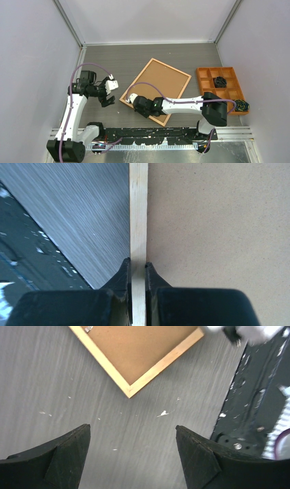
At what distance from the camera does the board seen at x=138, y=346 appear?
11.4 in.
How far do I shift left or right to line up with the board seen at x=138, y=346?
Right 0.3 in.
